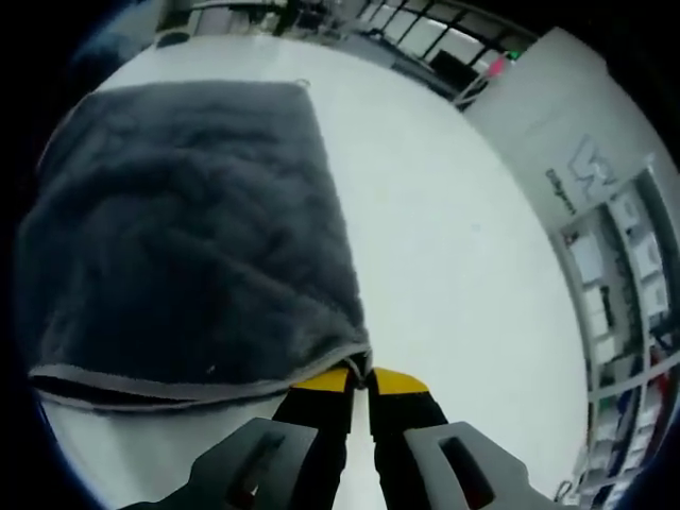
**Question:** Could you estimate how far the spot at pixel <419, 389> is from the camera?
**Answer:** 3.3 inches

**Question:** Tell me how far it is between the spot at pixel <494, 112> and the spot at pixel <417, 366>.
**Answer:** 108.4 inches

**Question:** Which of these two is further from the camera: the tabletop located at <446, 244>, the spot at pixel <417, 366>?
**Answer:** the tabletop located at <446, 244>

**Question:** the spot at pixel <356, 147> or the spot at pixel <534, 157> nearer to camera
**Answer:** the spot at pixel <356, 147>

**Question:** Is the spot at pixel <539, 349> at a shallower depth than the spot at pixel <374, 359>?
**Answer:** no

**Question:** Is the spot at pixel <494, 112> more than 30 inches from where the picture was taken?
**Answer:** yes

